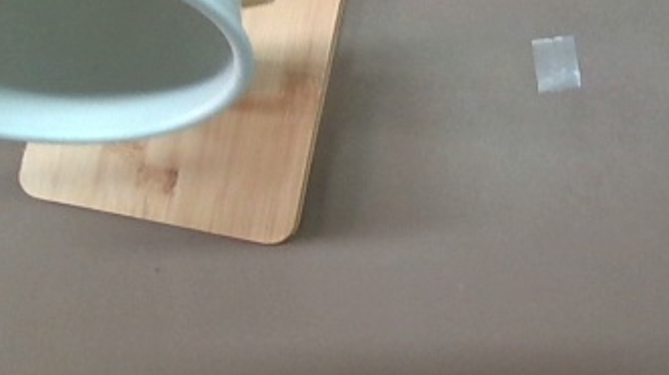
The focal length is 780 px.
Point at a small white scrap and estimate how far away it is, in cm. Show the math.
Pixel: (555, 53)
Opposite edges: (553, 37), (560, 89)
Span in the image = √((560 − 553)² + (89 − 37)²) = 52 px
Physical span ≈ 3.0 cm
Distance = focal length × physical span / span in the image = 780 × 3.0 / 52 = 45.0 cm
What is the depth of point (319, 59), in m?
0.432
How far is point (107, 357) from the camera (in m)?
0.432
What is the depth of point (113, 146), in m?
0.434
